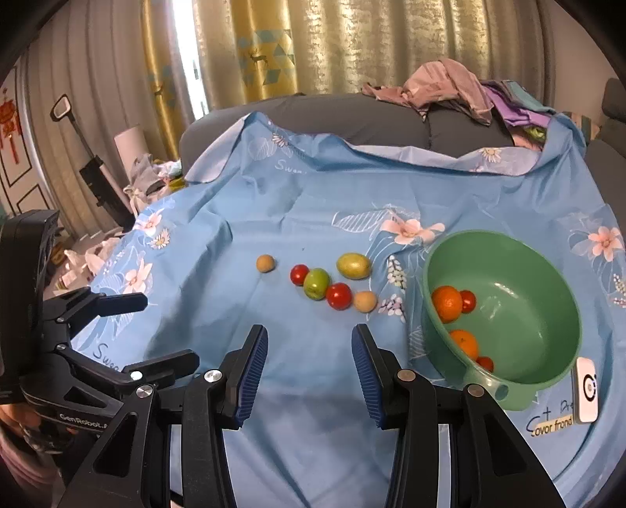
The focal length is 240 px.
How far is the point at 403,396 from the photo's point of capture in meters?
0.069

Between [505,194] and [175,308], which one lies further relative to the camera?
[505,194]

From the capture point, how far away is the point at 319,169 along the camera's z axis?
0.595 m

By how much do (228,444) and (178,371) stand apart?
105 mm

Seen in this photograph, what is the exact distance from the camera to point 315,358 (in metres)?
0.241

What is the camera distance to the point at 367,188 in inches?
19.45

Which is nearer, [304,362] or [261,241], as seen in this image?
[304,362]

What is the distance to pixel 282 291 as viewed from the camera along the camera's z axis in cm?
31.6

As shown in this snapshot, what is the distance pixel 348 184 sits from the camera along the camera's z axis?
20.46 inches

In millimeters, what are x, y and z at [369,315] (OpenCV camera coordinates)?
(67, 55, 270)

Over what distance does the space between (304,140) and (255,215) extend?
27.6 cm

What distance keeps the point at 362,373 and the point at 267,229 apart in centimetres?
33.7

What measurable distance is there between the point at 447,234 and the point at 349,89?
0.865 meters

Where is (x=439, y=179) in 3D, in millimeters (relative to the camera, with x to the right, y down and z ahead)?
(312, -216, 502)

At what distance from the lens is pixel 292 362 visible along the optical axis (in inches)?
9.47

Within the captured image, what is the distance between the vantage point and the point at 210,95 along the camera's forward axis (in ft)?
2.623

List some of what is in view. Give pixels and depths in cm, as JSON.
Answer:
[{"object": "tan fruit", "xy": [365, 301], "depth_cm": 26.6}, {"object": "cherry tomato", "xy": [339, 296], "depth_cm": 27.3}]

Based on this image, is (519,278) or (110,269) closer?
(519,278)
